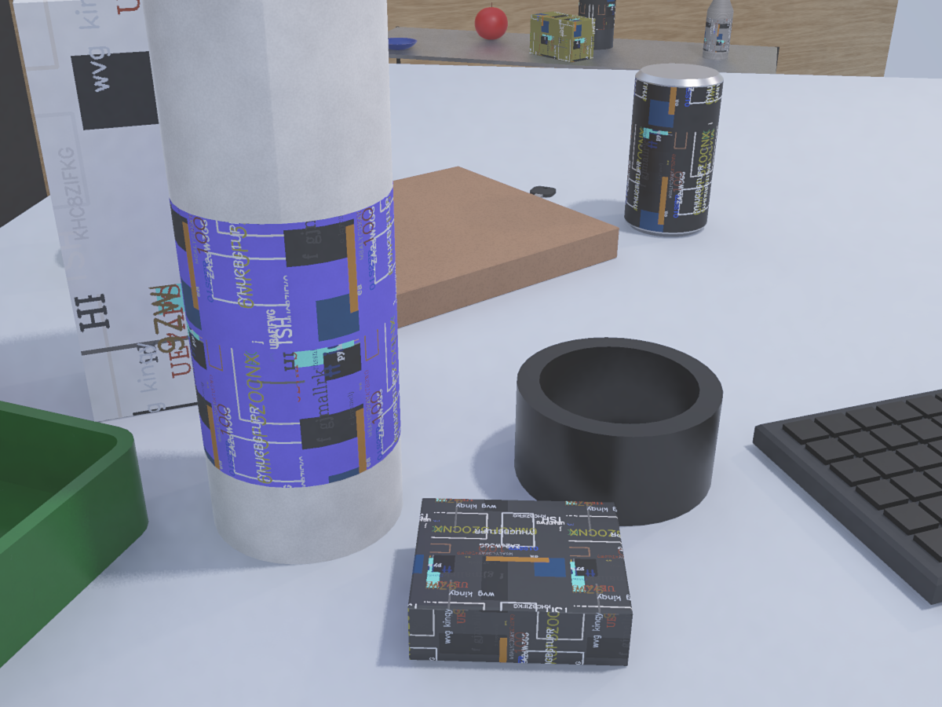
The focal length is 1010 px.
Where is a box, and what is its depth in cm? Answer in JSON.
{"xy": [519, 583], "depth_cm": 38.3}
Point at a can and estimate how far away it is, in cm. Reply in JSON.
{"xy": [672, 148], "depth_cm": 75.5}
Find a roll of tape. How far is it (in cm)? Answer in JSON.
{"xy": [617, 454], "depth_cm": 44.2}
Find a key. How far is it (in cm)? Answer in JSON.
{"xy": [543, 192], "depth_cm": 87.8}
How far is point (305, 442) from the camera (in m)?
0.407
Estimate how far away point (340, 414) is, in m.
0.407
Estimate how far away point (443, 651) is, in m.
0.381
